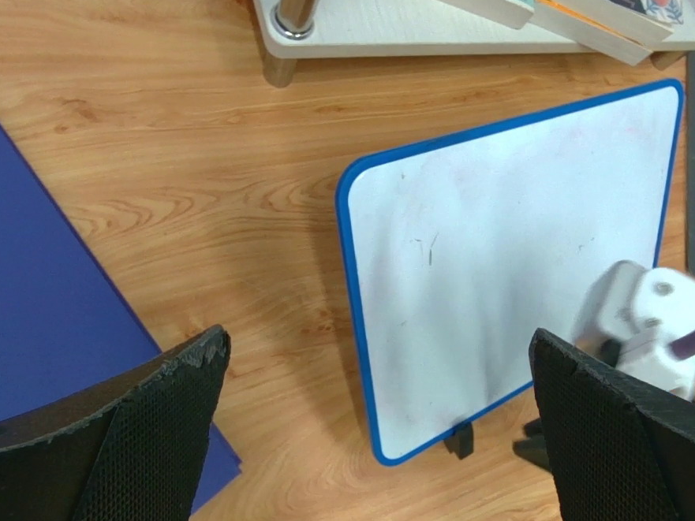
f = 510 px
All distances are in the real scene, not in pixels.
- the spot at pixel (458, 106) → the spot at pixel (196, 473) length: 427 mm.
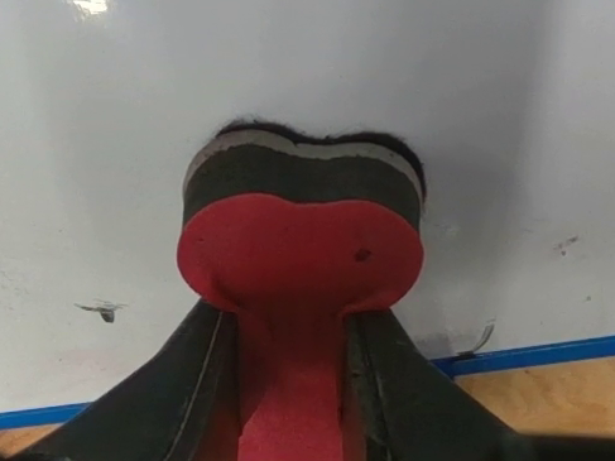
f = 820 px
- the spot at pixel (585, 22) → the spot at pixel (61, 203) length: 97 mm.
